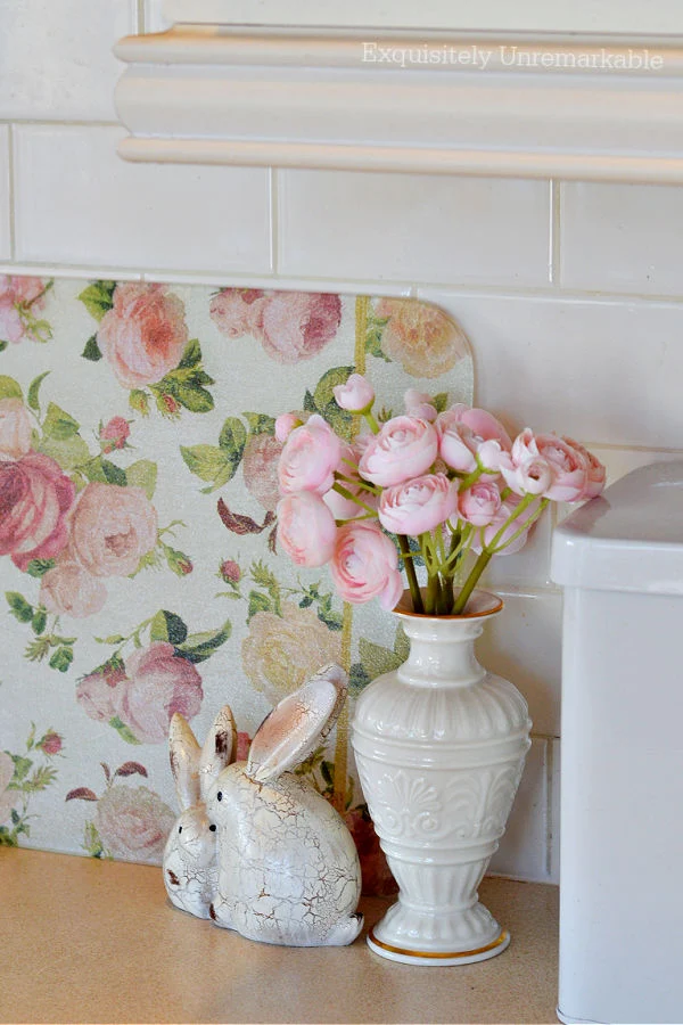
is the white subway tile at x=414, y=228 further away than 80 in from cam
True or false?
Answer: false
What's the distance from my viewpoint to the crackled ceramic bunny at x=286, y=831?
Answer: about 106.7 cm
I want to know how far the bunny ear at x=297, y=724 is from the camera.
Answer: about 107.0 cm
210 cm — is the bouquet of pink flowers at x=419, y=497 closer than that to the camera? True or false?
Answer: true
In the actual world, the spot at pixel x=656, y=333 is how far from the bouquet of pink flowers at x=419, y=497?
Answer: about 17.3 cm
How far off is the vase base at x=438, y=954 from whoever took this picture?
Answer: about 107.2 cm
